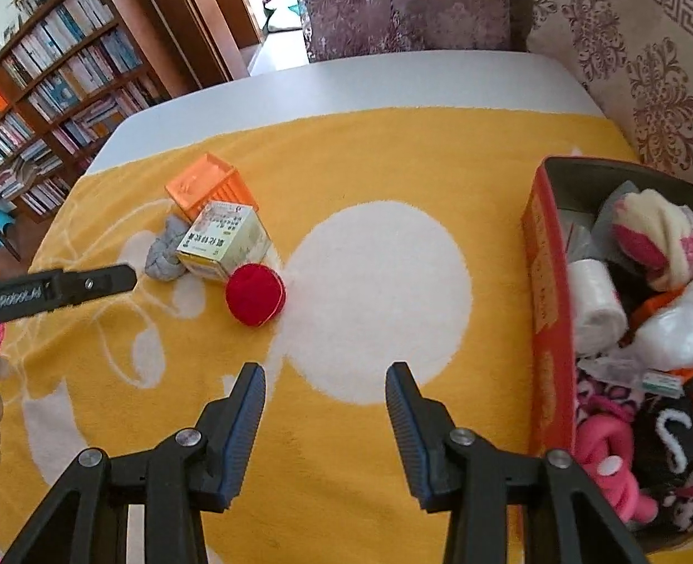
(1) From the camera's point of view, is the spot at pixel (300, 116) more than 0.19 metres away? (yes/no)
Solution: yes
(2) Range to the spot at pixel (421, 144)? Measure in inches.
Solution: 11.8 inches, roughly.
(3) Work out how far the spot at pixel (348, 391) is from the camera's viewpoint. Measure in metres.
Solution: Roughly 0.202 metres.
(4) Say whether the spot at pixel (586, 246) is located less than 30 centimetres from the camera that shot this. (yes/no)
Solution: yes
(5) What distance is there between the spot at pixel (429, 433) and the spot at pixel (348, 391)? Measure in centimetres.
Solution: Somewhere around 12.5 centimetres.
